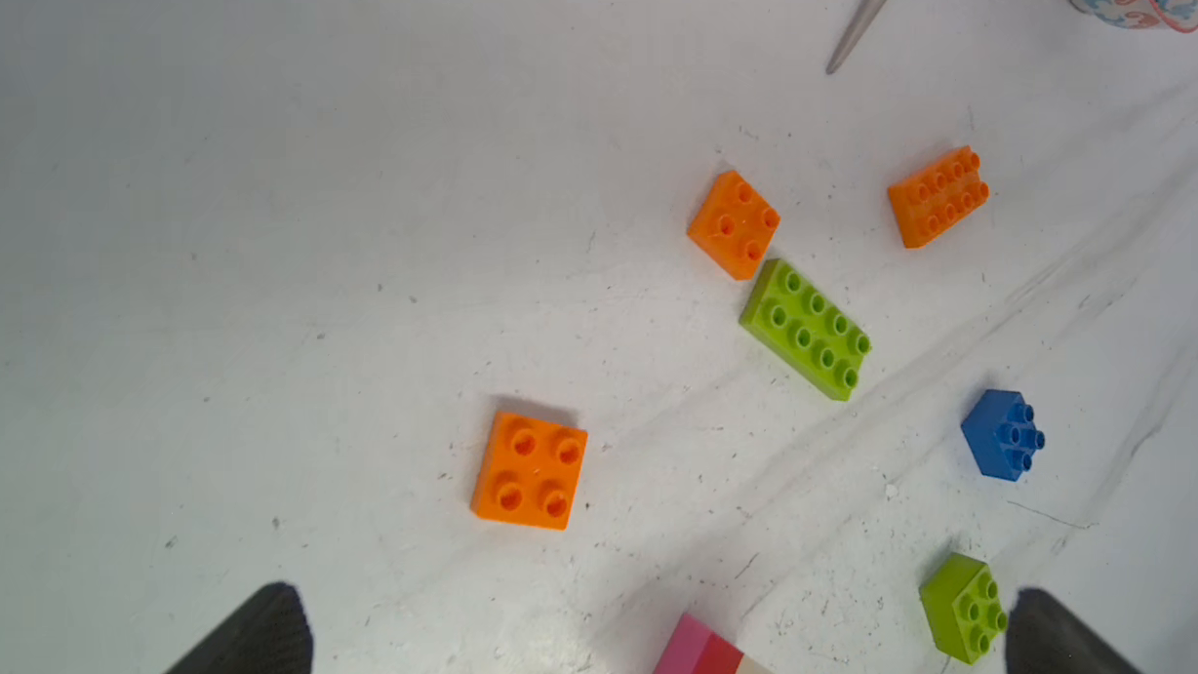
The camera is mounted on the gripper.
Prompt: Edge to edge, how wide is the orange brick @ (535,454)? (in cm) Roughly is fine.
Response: roughly 3 cm

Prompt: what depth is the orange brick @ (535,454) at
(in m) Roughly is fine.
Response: roughly 0.22 m

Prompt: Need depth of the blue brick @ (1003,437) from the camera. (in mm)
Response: roughly 337 mm

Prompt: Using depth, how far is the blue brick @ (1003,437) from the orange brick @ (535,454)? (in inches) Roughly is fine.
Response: roughly 10 in

